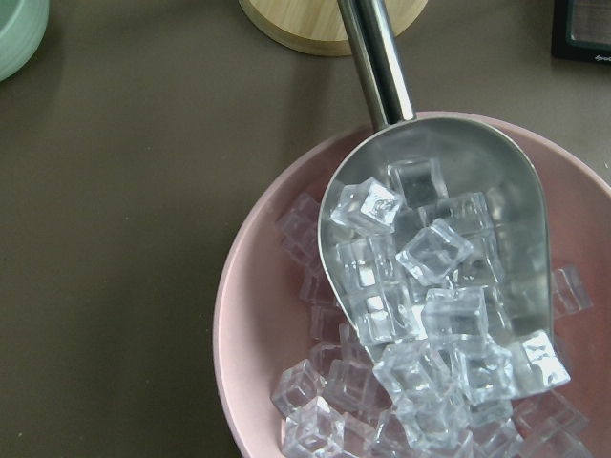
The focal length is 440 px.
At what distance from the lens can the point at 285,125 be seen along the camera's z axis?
310mm

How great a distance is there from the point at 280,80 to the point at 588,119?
0.216 m

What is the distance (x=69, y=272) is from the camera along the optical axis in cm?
29.8

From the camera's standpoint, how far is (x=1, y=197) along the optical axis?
1.007 feet

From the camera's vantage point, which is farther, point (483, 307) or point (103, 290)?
point (103, 290)

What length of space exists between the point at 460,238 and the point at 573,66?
8.14 inches

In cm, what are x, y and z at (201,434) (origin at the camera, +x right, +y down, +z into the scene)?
(-6.7, 13.2, 28.1)

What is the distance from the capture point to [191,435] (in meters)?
0.281

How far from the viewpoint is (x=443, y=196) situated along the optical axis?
0.205 meters

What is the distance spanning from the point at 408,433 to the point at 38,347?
242 millimetres

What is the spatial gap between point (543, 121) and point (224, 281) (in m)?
0.248

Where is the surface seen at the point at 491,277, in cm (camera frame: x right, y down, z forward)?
(8.3, 2.2, 19.9)

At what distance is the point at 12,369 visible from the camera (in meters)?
0.289

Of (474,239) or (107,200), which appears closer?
(474,239)

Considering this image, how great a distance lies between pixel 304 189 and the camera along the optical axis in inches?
8.96

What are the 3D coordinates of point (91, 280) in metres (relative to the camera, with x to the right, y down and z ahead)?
(-0.145, 0.035, 0.297)

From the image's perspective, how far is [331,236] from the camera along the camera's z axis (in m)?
0.198

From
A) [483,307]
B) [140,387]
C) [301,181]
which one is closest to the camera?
[483,307]

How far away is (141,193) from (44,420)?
0.525 feet

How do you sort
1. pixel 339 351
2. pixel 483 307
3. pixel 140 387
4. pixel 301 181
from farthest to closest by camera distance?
pixel 140 387 → pixel 339 351 → pixel 301 181 → pixel 483 307

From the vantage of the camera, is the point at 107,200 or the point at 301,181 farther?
the point at 107,200

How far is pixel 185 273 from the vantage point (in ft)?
0.972

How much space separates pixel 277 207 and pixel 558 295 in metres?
0.155
